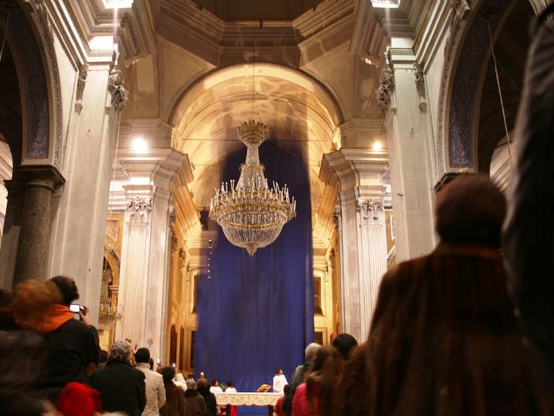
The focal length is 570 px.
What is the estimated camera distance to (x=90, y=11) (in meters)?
7.46

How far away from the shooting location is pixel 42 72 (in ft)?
21.5

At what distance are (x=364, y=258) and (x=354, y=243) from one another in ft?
2.27

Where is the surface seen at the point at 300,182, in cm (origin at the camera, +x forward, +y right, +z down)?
(1688, 69, -76)

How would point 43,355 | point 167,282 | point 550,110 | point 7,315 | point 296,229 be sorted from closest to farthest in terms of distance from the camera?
point 550,110 < point 43,355 < point 7,315 < point 167,282 < point 296,229

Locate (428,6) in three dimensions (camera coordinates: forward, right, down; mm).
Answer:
(7315, 1931, -2563)

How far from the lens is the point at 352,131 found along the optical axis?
1361cm

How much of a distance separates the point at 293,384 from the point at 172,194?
1035 centimetres

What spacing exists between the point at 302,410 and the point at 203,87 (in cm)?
1196

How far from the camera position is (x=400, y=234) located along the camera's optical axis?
733 centimetres

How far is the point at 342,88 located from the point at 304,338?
6.94 m

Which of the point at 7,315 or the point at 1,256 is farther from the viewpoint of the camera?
the point at 1,256

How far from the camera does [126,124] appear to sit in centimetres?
1291

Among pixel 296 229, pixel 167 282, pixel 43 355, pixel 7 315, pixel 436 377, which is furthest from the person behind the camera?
pixel 296 229

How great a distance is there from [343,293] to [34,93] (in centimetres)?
871

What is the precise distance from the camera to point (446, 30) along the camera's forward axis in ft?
22.4

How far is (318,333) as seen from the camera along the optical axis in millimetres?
22438

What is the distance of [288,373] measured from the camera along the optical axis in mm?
16546

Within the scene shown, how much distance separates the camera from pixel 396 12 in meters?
7.90

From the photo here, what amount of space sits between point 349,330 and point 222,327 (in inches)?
203

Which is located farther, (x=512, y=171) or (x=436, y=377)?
(x=436, y=377)

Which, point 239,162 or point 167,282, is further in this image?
point 239,162

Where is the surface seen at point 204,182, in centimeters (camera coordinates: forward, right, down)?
(2058, -264, -94)
